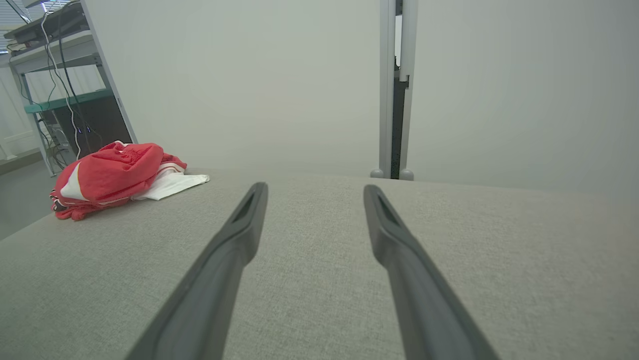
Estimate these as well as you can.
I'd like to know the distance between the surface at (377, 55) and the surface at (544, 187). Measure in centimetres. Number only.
53.4
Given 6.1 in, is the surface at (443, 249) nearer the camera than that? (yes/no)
No
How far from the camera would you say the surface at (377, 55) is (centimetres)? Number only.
59.5
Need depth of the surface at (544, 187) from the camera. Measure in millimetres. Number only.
594
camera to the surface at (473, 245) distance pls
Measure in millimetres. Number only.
254
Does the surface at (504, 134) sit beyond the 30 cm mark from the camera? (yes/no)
Yes
